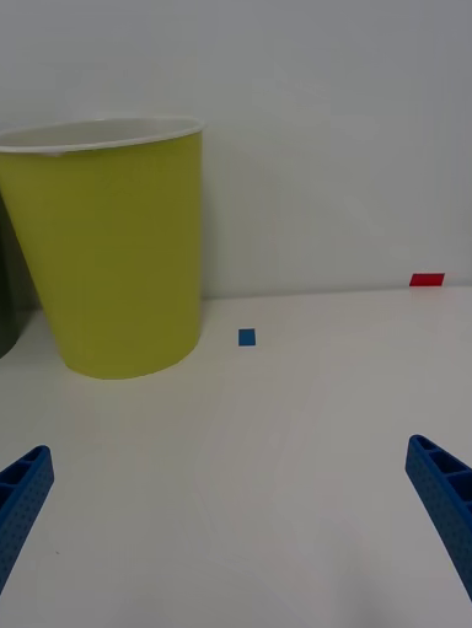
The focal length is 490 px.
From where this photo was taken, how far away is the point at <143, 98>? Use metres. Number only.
0.534
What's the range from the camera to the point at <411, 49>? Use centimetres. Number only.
49.3
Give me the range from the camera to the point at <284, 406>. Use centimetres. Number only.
42.8
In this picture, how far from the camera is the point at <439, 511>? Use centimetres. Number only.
12.9
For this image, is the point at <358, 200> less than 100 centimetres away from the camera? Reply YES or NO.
YES
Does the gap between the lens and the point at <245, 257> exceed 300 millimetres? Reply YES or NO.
YES
